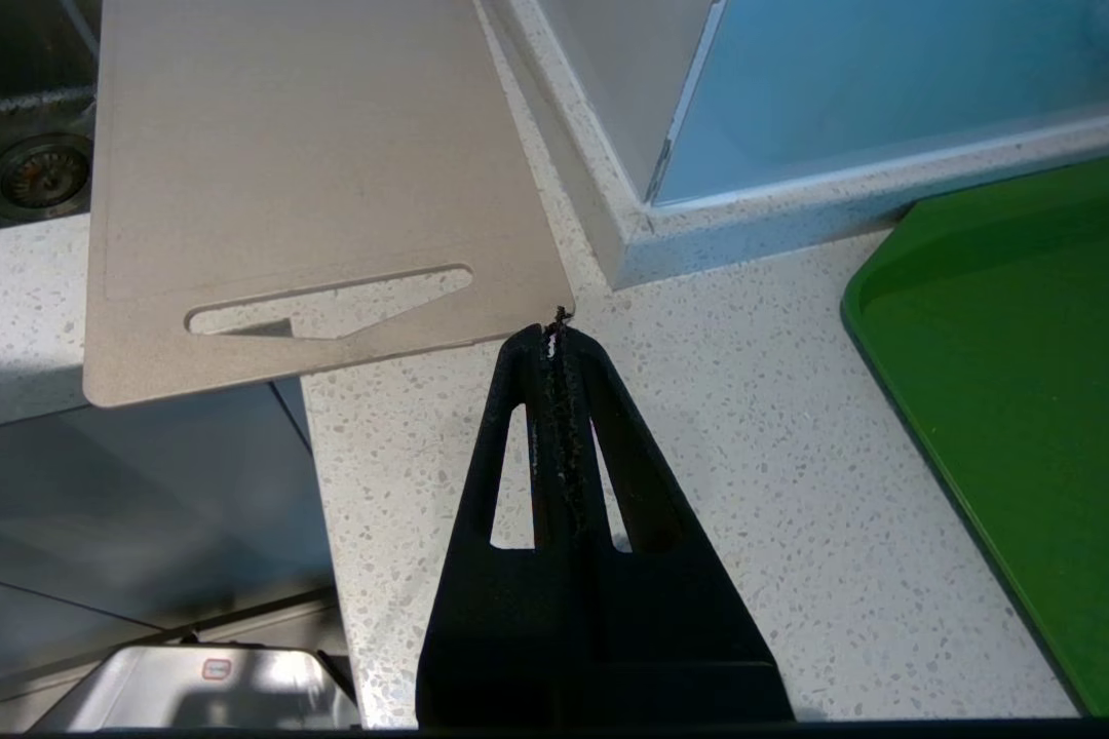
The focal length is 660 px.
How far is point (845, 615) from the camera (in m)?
0.287
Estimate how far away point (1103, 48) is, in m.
0.313
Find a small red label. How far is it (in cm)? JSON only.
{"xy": [218, 668], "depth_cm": 84.2}
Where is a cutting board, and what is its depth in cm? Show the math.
Position in the image: (313, 170)
Edges: (92, 203), (540, 203)
Span in pixels = 540 − 92 = 448 px
Real span ≈ 25.7 cm
Distance from the camera = focal length × real span / span in pixels = 660 × 25.7 / 448 = 37.9 cm
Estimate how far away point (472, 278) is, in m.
0.361
